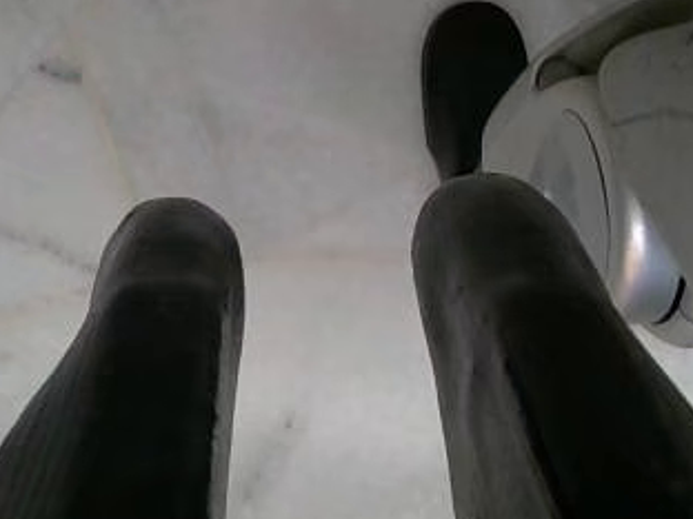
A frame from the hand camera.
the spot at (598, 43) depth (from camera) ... 30.1 centimetres
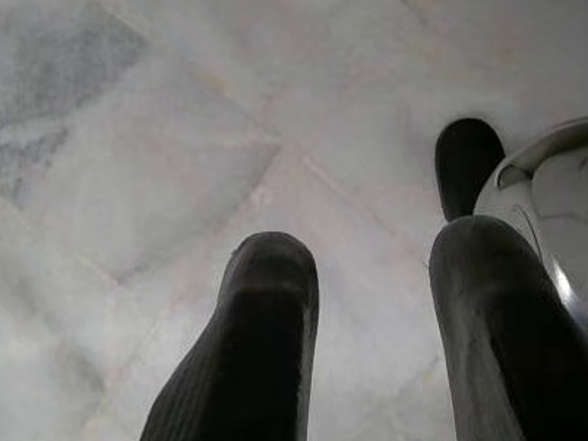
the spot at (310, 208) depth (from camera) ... 62.0 centimetres
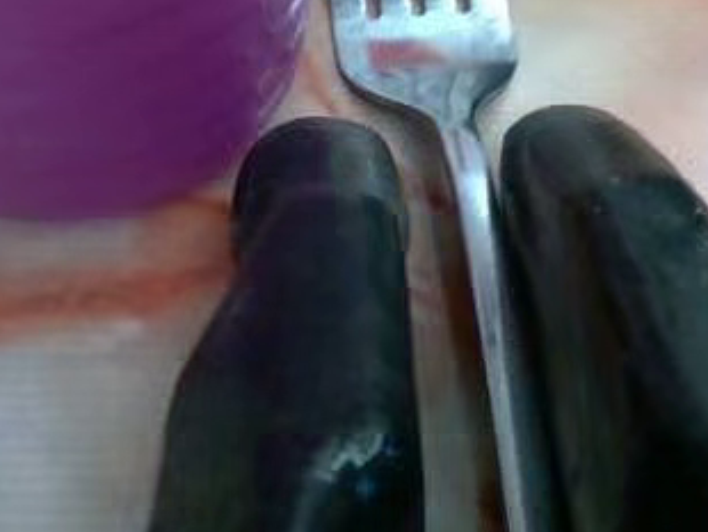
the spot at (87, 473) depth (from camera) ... 8.3 centimetres
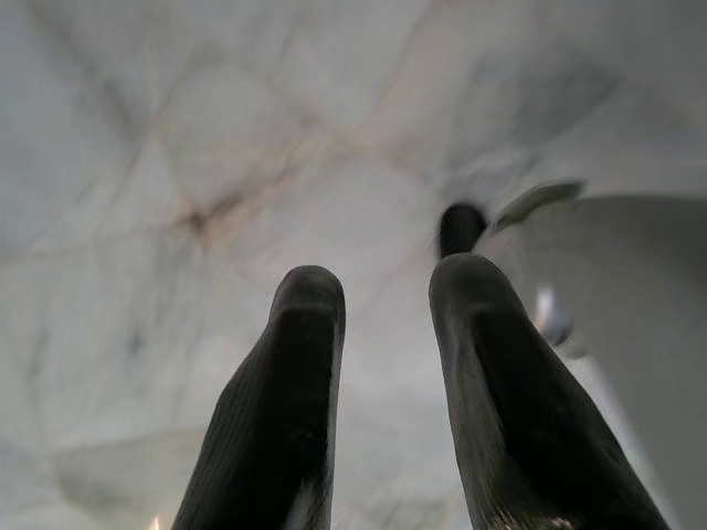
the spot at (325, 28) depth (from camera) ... 57.2 centimetres
